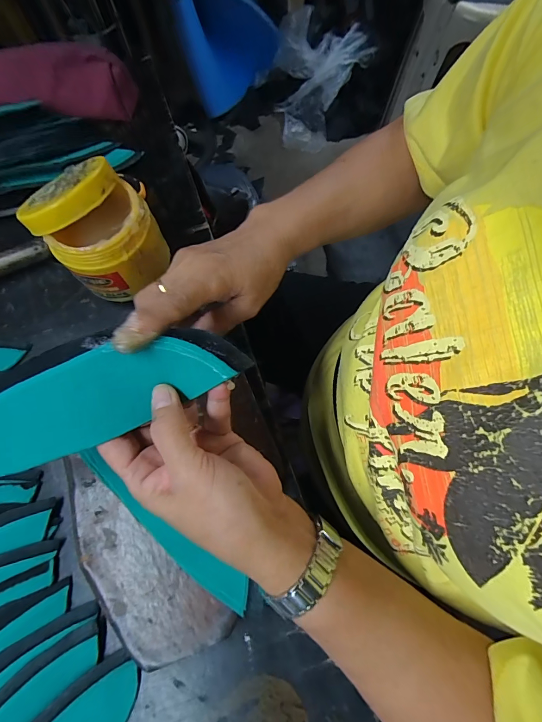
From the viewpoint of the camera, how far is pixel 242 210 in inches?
38.98

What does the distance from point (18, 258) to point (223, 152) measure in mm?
1289

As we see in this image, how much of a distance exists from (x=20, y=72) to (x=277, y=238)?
0.43 meters

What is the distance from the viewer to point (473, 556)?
174 millimetres

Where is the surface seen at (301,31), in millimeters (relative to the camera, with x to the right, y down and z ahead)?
(110, -1191, 1263)

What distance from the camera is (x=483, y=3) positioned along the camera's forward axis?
752mm

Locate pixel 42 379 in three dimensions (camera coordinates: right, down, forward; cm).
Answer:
(-14.1, 1.1, 21.7)

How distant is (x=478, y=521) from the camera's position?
0.557ft

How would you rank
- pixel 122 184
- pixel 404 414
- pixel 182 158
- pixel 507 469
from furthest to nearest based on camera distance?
pixel 182 158
pixel 122 184
pixel 404 414
pixel 507 469

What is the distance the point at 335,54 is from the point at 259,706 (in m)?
1.73

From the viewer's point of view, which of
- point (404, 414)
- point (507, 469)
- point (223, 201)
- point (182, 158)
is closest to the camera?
point (507, 469)

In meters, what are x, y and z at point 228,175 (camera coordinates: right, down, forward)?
(-0.137, -0.597, 1.123)

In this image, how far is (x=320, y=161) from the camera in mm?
1381

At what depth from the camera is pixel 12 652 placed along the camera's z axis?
26.5 centimetres

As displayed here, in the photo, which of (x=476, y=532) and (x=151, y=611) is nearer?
(x=476, y=532)

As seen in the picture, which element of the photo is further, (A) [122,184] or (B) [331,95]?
(B) [331,95]

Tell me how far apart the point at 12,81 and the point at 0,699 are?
636mm

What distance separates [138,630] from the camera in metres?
0.26

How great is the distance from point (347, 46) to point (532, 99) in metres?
1.49

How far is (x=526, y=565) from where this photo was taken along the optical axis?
152 mm

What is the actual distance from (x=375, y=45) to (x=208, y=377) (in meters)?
1.58

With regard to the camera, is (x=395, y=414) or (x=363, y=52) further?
(x=363, y=52)

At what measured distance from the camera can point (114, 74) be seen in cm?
43.1
